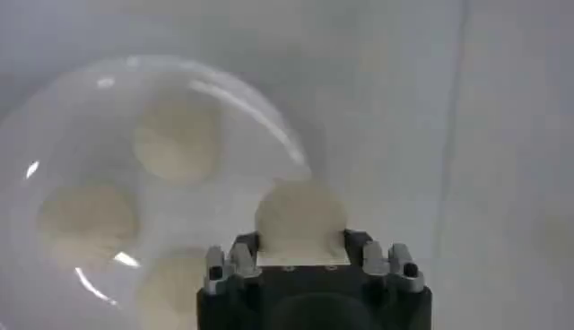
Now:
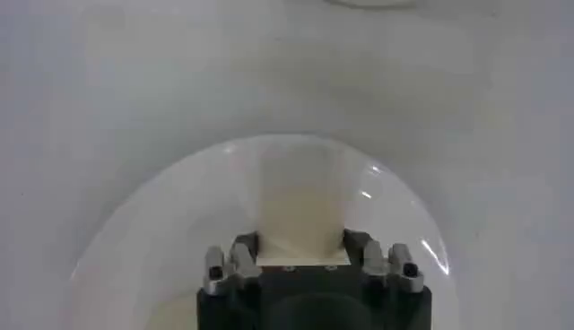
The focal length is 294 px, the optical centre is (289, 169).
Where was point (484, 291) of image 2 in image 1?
[349, 203]
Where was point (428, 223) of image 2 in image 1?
[292, 138]
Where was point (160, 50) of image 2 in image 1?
out of view
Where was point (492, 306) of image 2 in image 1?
[356, 215]
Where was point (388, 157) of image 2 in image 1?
[265, 85]
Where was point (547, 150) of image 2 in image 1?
[409, 91]
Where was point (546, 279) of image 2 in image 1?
[404, 197]
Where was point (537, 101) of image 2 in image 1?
[402, 50]
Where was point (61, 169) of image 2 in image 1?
out of view
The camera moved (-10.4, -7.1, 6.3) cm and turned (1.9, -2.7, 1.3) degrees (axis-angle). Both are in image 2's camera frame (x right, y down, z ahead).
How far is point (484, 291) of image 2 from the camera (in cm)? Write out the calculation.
Match in image 1: (349, 203)
Lens distortion: small
With the camera's turn undone = (349, 203) rotated by (-1.9, 2.7, -1.3) degrees = (365, 212)
Parallax in x = 365 - 484 = -119 px
Pixels from centre = 365 - 289 = 76 px
Depth = (focal length * move right - pixels from centre * move ahead) / parallax = (294 * (-10.4) - 76 * 6.3) / (-119) = (-3057.6 - 478.8) / (-119) = -3536.4 / (-119) = 29.7 cm
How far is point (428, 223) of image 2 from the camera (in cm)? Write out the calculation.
Match in image 1: (292, 138)
Lens distortion: small
With the camera's turn undone = (292, 138) rotated by (-1.9, 2.7, -1.3) degrees = (305, 148)
Parallax in x = 305 - 428 = -123 px
Pixels from centre = 305 - 289 = 16 px
Depth = (focal length * move right - pixels from centre * move ahead) / parallax = (294 * (-10.4) - 16 * 6.3) / (-123) = (-3057.6 - 100.8) / (-123) = -3158.4 / (-123) = 25.7 cm
